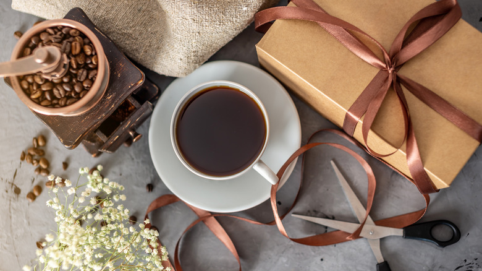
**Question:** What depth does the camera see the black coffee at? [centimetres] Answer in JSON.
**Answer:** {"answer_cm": 40.1}

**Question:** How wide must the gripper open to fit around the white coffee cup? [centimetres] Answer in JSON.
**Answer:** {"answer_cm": 8.9}

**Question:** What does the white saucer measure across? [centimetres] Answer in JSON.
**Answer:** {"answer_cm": 14.6}

